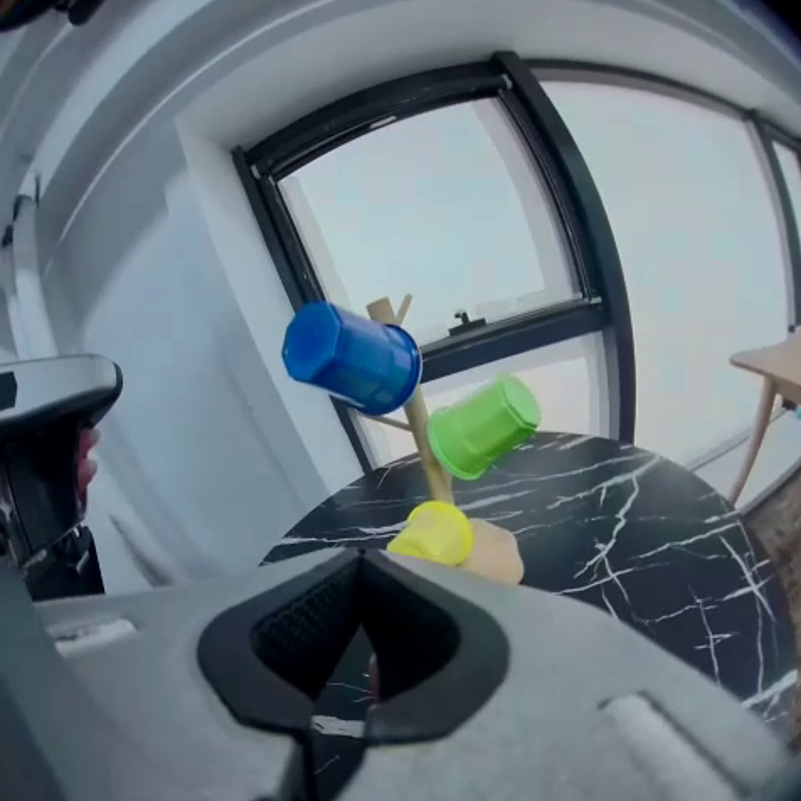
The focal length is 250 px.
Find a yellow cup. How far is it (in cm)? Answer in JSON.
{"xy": [433, 535], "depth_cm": 19.8}
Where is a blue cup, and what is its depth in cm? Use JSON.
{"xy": [354, 357], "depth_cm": 13.8}
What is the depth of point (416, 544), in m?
0.189
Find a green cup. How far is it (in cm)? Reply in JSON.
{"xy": [482, 426], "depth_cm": 18.4}
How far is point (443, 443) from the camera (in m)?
0.211
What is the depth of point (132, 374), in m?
0.618
